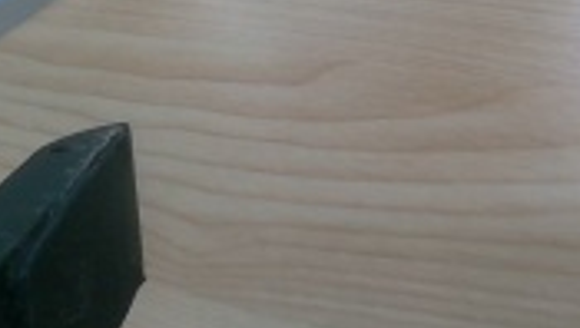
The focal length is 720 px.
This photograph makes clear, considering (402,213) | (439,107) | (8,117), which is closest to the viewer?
(402,213)

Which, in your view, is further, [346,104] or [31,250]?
[346,104]

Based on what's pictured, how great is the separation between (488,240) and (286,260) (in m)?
0.046

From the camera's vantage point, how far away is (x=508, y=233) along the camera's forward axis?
0.518 ft

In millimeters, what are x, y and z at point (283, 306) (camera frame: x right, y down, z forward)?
(-1, 31, 156)

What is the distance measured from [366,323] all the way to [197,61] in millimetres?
110

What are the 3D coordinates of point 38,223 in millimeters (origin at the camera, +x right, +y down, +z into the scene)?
(-26, 6, 77)

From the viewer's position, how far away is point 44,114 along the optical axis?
0.728 feet

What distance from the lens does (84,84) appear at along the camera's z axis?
0.752ft

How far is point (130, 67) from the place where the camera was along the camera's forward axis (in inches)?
9.07

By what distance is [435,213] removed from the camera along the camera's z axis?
0.166 meters

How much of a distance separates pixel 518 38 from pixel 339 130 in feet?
0.204

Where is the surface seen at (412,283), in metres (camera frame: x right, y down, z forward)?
(0.027, 0.026, 0.154)

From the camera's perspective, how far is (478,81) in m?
0.196

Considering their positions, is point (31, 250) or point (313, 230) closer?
point (31, 250)

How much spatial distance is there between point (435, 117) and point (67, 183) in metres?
0.122

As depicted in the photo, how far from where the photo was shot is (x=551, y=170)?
168 mm

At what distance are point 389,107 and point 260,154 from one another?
0.122 feet

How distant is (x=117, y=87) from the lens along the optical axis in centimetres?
22.4

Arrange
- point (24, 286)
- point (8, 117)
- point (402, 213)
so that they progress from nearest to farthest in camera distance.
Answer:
point (24, 286), point (402, 213), point (8, 117)

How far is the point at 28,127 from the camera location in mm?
218

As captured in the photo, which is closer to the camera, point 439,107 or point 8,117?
point 439,107

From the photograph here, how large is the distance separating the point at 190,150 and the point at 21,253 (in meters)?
0.125
